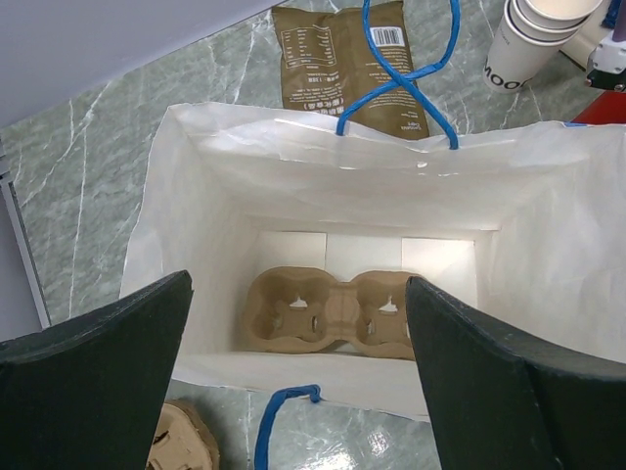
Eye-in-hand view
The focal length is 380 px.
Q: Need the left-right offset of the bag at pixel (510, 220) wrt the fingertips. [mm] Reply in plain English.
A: Centering the tool tip on the bag at pixel (510, 220) calls for a sideways translation of 194 mm to the right.
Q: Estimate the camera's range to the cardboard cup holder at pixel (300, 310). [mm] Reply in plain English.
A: The distance between the lens and the cardboard cup holder at pixel (300, 310) is 459 mm.
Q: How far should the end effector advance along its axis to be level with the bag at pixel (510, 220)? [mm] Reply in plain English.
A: Moving straight along its axis, the tool tip reaches the level of the bag at pixel (510, 220) after 166 mm.
